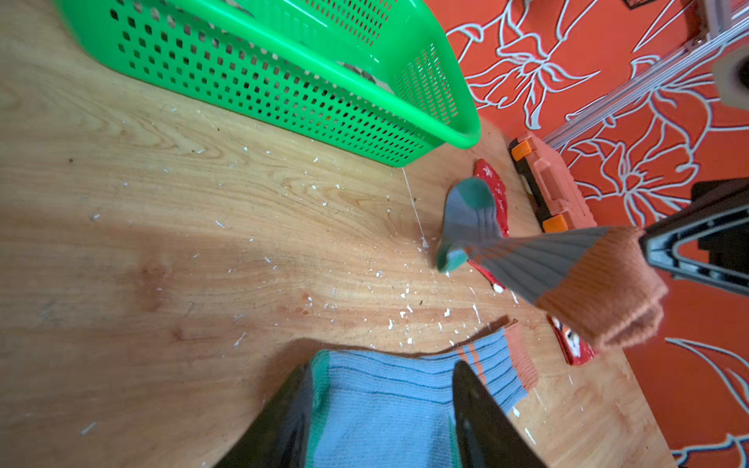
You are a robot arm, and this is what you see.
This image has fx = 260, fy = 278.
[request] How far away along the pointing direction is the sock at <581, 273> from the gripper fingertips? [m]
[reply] 0.059 m ahead.
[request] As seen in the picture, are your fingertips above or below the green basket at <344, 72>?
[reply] The fingertips appear below the green basket at <344, 72> in the picture.
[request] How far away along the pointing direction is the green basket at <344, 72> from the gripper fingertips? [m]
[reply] 0.137 m ahead.
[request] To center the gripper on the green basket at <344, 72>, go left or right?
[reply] The green basket at <344, 72>? left.
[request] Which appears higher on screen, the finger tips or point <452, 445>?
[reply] In the photo, the finger tips appear higher than point <452, 445>.
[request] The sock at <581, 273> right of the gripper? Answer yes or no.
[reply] yes
